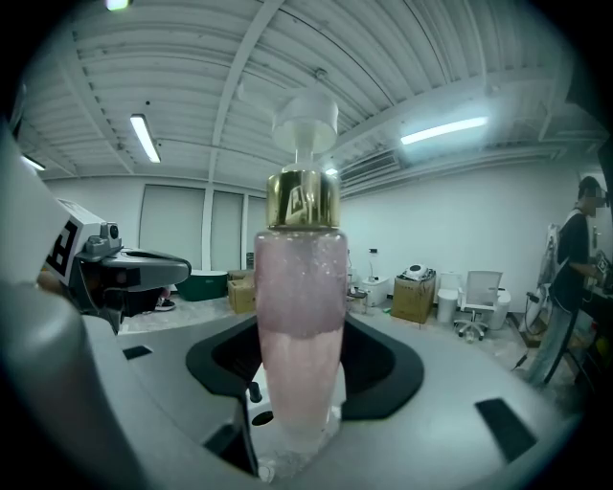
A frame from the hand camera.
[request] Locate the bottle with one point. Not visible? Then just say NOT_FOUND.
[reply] x=299, y=315
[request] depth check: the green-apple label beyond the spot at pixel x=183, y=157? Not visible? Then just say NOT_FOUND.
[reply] NOT_FOUND
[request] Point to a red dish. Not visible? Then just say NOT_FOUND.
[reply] NOT_FOUND
